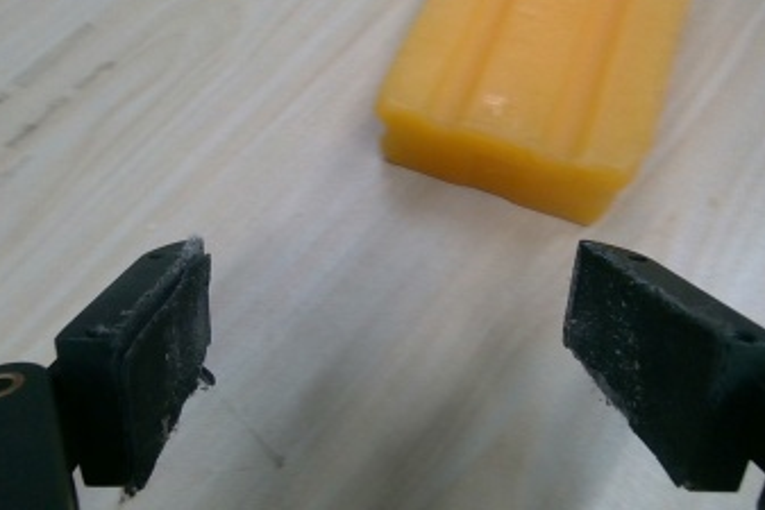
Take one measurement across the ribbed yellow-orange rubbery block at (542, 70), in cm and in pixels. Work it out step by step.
Actual size ≈ 7.0 cm
Opposite edges: (409, 36), (662, 101)
Size in pixels = √((662 − 409)² + (101 − 36)²) = 261 px
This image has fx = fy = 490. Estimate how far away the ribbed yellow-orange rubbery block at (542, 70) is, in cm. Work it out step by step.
Distance from the camera = focal length × actual size ÷ size in pixels = 490 × 7.0 ÷ 261 = 13.1 cm
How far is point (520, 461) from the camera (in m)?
0.125
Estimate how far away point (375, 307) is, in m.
0.145
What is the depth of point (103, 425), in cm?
6.5
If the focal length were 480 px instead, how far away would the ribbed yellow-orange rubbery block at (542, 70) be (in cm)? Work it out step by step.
Distance from the camera = focal length × actual size ÷ size in pixels = 480 × 7.0 ÷ 261 = 12.9 cm
